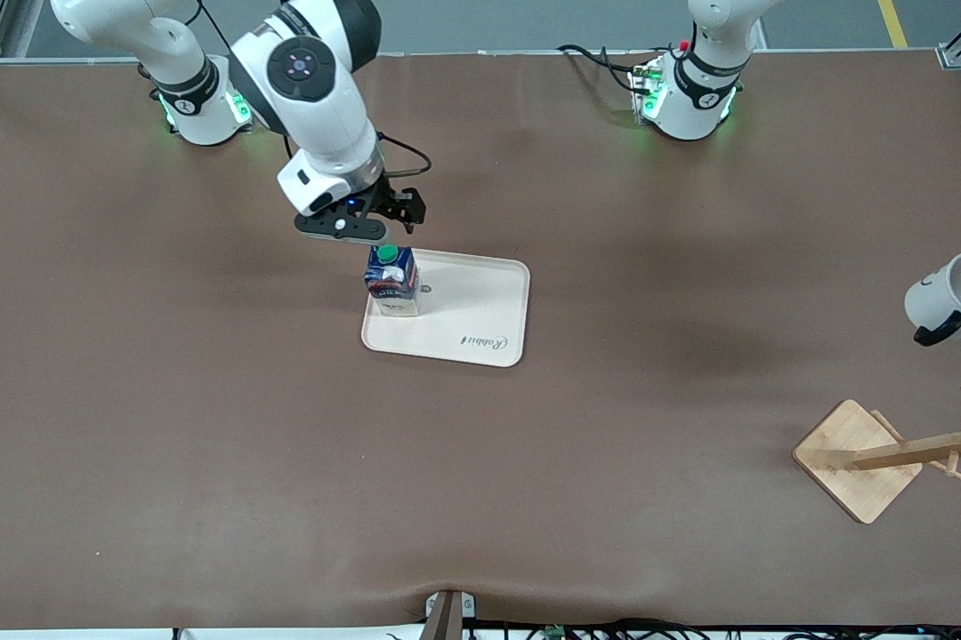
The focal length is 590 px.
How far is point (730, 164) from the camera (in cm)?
123.7
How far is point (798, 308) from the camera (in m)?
1.122
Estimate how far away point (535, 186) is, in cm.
123.3
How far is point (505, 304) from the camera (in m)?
1.136
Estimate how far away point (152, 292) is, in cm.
116.4
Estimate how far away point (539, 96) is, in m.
1.310
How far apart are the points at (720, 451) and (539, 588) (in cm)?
39.9
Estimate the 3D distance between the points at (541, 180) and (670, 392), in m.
0.505
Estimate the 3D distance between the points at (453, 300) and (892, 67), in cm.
115.3
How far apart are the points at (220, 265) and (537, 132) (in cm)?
72.8
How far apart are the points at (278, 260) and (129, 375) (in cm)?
35.3
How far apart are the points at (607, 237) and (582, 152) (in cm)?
20.9
